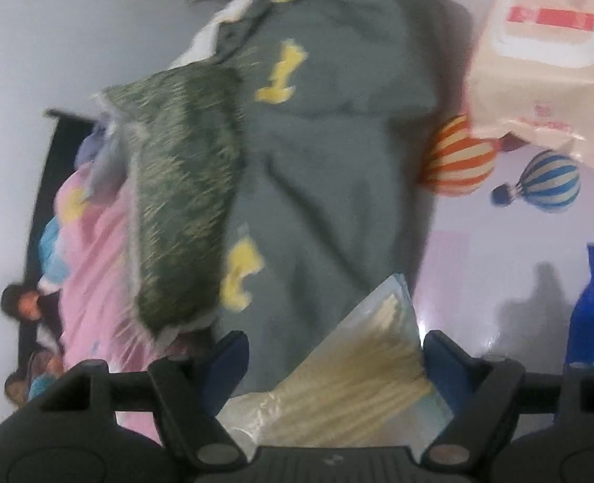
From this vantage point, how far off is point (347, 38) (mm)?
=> Roughly 289 mm.
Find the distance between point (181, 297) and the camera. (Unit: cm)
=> That's 44 cm.
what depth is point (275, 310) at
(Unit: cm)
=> Approximately 30 cm.
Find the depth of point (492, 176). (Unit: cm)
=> Maybe 24 cm.
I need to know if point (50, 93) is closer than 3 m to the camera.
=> yes
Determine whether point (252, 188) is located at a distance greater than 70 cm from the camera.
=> no
